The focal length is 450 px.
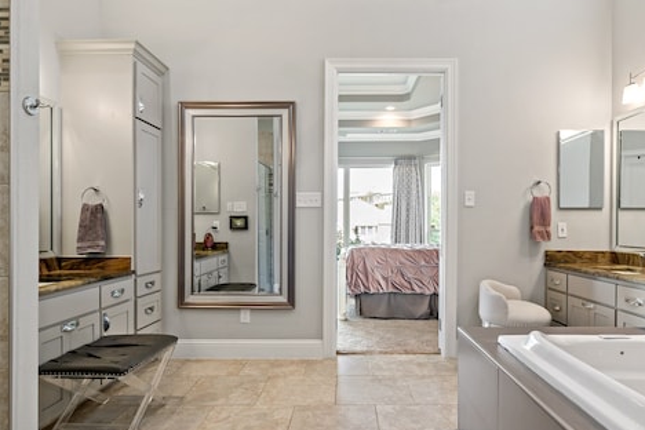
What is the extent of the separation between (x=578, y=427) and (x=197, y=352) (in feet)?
9.54

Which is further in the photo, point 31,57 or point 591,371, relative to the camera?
point 31,57

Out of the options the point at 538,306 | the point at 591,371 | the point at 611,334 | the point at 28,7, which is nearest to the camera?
the point at 591,371

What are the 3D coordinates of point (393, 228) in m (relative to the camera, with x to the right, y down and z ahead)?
(1.27, 0.24, 7.98)

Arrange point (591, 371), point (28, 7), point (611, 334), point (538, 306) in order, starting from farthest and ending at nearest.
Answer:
point (538, 306), point (611, 334), point (28, 7), point (591, 371)

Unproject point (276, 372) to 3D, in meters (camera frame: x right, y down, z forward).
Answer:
(-0.31, 1.09, 3.12)

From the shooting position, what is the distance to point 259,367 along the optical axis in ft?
10.7

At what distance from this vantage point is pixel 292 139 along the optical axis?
3.43m

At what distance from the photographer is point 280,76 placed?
3.47m

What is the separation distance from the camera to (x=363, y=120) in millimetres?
7191

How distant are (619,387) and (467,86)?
2686mm

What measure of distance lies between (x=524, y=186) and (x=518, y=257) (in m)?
0.54

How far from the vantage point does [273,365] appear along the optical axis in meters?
3.28

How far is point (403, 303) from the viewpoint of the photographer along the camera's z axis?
15.8ft

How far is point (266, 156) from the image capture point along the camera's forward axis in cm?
346

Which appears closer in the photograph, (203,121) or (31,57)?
(31,57)

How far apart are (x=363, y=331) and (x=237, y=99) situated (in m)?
2.37

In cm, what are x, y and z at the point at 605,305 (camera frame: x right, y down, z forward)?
(168, 54, 258)

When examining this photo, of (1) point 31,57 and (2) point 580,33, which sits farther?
(2) point 580,33

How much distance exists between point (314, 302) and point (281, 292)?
26 cm

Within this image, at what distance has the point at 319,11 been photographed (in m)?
3.46

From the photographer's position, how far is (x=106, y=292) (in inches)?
107

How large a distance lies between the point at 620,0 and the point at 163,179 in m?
3.64
